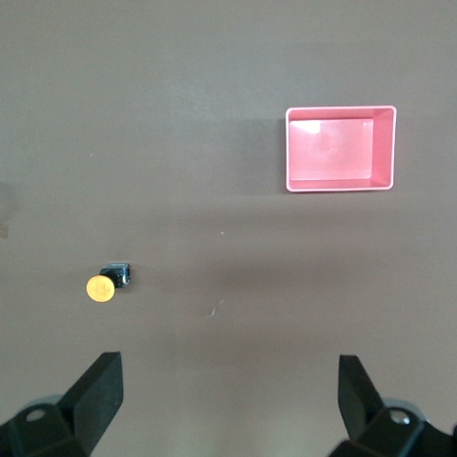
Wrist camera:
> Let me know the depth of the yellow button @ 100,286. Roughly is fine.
Around 0.51 meters
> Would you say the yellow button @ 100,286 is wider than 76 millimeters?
Nope
